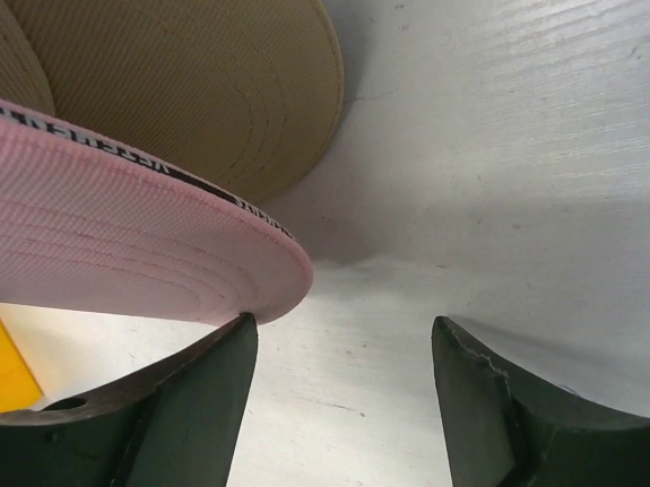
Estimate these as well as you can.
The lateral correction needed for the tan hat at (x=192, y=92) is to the left.
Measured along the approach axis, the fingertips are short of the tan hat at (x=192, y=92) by 2.4 centimeters.
